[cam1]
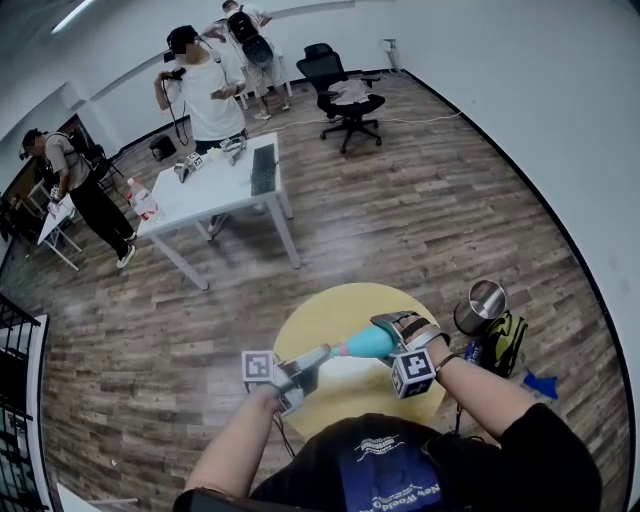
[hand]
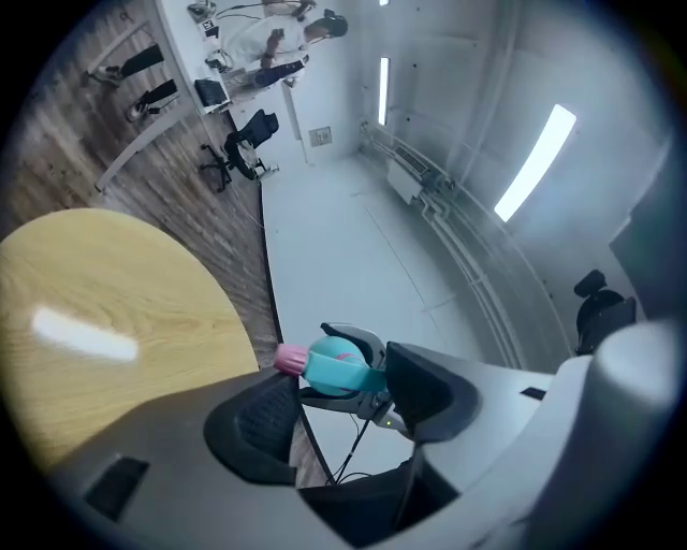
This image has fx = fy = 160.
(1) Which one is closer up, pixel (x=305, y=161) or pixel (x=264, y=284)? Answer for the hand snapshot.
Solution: Pixel (x=264, y=284).
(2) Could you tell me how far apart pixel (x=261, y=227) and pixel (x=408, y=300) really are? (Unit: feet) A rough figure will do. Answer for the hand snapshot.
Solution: 13 feet.
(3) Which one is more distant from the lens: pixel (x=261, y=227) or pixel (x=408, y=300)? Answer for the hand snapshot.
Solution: Pixel (x=261, y=227).
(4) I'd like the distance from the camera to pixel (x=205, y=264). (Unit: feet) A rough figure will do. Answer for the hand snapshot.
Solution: 5 feet.
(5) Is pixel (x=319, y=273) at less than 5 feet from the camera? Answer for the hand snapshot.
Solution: No.
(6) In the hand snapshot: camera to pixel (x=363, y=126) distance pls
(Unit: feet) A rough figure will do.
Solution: 14 feet.
